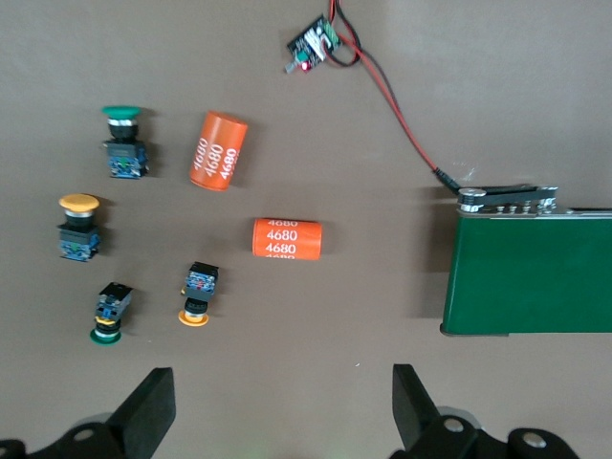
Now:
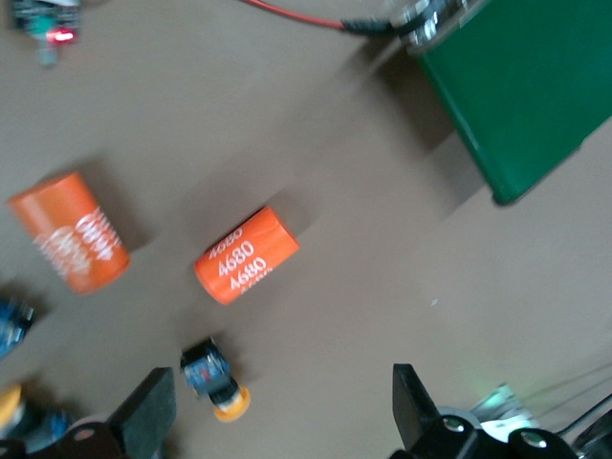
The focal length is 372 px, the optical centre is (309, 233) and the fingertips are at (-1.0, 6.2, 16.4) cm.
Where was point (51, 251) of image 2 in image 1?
[206, 151]
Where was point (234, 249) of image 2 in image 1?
[285, 229]
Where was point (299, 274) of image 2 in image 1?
[300, 276]
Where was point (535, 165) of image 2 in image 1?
[476, 325]
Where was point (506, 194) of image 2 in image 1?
[448, 327]
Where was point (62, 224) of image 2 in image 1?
[220, 143]
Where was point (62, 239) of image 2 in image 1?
[216, 150]
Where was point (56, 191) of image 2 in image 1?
[233, 127]
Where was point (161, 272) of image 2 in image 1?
[232, 207]
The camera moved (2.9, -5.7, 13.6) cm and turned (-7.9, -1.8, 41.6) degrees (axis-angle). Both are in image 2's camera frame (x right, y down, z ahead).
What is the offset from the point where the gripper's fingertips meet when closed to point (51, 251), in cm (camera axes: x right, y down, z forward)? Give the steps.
Match in image 1: (206, 151)
Lens distortion: small
Without the rotation = (206, 151) rotated by (7.9, 1.8, -41.6) degrees = (168, 189)
Parallax in x = 168 − 51 = 117 px
Pixels from centre = 168 − 309 = -141 px
Depth = (focal length × move right − pixels from centre × move ahead) ÷ parallax = (372 × 2.9 − (-141) × 13.6) ÷ 117 = (1078.8 − (-1917.6)) ÷ 117 = 2996.4 ÷ 117 = 25.6 cm
Right of the camera ≈ -18.0 cm
Down from the camera ≈ 1.2 cm
Offset = (right, down, depth) − fingertips = (-18.0, 1.2, 25.6) − (-1.0, 6.2, 16.4) = (-17.0, -5.0, 9.2) cm
Between the fingers? no
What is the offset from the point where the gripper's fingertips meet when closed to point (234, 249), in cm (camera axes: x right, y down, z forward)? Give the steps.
Match in image 1: (285, 229)
Lens distortion: small
Without the rotation = (285, 229) rotated by (7.9, 1.8, -41.6) degrees = (281, 195)
Parallax in y = 195 − 249 = -54 px
Pixels from centre = 195 − 233 = -38 px
Depth = (focal length × move down − pixels from centre × move ahead) ÷ parallax = (372 × (-5.7) − (-38) × 13.6) ÷ (-54) = (-2120.4 − (-516.8)) ÷ (-54) = -1603.6 ÷ (-54) = 29.7 cm
Right of the camera = (x − centre x) × depth ÷ focal length = (234 − 309) × 29.7 ÷ 372 = -6.0 cm
Down from the camera = (y − centre y) × depth ÷ focal length = (249 − 233) × 29.7 ÷ 372 = 1.3 cm
Offset = (right, down, depth) − fingertips = (-6.0, 1.3, 29.7) − (-1.0, 6.2, 16.4) = (-5.0, -4.9, 13.3) cm
Between the fingers? no
